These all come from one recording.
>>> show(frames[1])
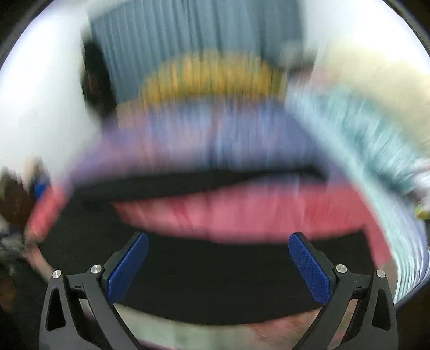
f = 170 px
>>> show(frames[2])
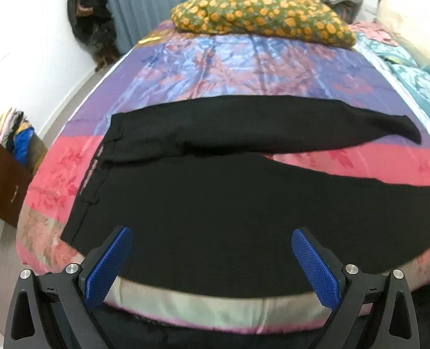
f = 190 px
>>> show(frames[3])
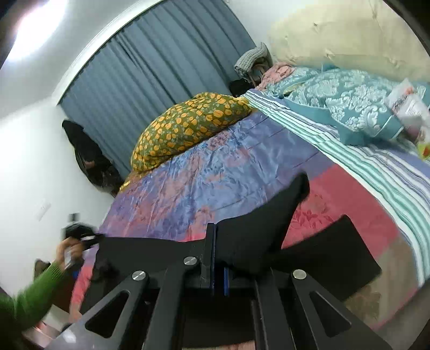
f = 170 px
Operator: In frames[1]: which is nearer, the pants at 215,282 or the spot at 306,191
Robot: the pants at 215,282
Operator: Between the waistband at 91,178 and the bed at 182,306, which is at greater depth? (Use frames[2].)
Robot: the waistband
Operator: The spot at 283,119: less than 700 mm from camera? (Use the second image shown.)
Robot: yes
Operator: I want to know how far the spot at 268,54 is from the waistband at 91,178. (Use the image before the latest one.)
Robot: approx. 692 mm
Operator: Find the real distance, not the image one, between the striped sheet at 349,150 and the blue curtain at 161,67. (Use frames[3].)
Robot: approx. 2350 mm
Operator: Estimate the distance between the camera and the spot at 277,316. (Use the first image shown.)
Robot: approx. 179 mm
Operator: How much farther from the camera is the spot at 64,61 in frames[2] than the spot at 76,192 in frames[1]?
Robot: 872 mm
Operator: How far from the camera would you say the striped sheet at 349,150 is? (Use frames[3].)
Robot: approx. 313 mm
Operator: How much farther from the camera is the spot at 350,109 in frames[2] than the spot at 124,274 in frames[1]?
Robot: 312 mm
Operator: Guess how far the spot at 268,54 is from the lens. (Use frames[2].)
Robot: approx. 596 mm
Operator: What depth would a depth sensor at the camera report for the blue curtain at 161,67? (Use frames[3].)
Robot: approx. 1737 mm
